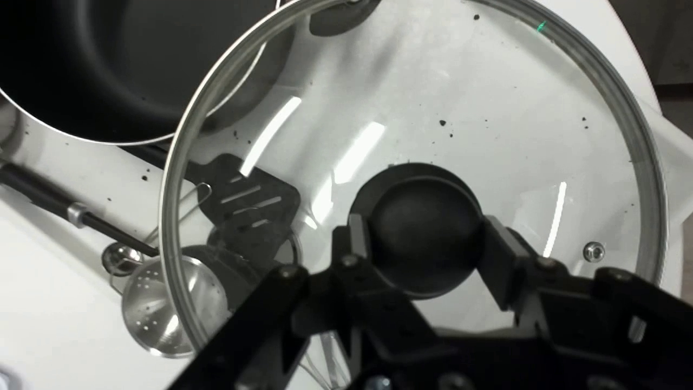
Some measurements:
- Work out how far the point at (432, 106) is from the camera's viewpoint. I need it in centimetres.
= 37.6
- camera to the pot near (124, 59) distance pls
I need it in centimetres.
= 39.8
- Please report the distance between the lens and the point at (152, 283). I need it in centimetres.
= 41.2
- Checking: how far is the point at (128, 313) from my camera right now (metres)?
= 0.420
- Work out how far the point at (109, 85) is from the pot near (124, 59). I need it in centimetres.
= 3.0
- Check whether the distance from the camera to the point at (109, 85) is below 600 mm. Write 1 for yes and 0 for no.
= 1
